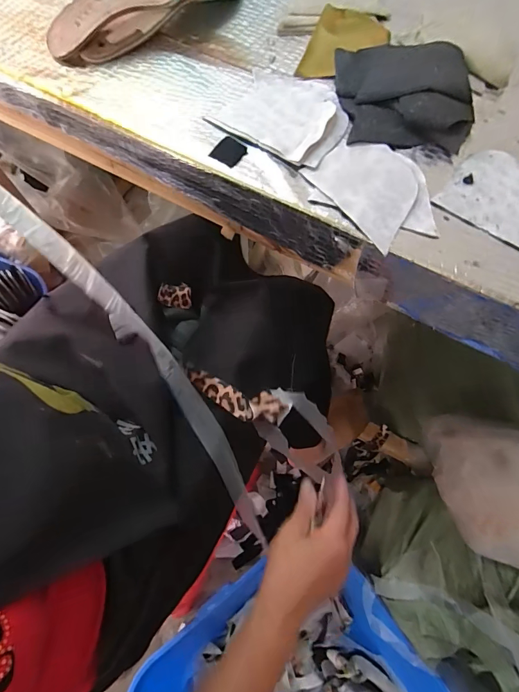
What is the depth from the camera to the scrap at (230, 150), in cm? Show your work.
Opposite edges: (217, 143), (241, 160)
Actual size across the view ≈ 3.0 cm
Apparent size = √((241 - 217)² + (160 - 143)²) = 29 px
Focal length ≈ 370 px
Depth = focal length · actual size / apparent size = 370 · 3.0 / 29 = 38.3 cm
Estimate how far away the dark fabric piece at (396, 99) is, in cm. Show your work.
Opposite edges: (338, 99), (472, 99)
Actual size across the view ≈ 14.0 cm
Apparent size = 472 - 338 = 134 px
Depth = focal length · actual size / apparent size = 370 · 14.0 / 134 = 38.7 cm
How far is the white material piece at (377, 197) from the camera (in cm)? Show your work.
Opposite edges: (339, 143), (437, 237)
Actual size across the view ≈ 13.0 cm
Apparent size = √((437 - 339)² + (237 - 143)²) = 136 px
Depth = focal length · actual size / apparent size = 370 · 13.0 / 136 = 35.4 cm
